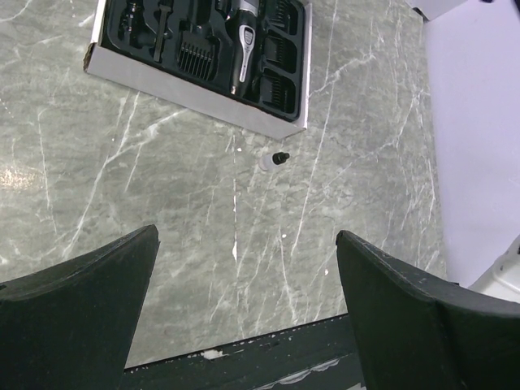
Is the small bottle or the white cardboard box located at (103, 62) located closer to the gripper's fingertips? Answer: white cardboard box
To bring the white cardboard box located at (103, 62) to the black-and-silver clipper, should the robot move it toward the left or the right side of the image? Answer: right
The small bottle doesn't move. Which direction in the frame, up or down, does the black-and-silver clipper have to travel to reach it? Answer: down
